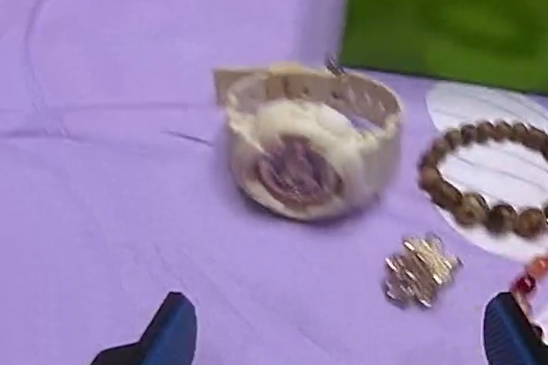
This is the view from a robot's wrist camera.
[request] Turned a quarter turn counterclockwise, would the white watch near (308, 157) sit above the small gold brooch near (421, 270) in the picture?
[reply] no
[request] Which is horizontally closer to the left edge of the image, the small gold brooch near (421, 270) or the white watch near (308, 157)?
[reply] the white watch
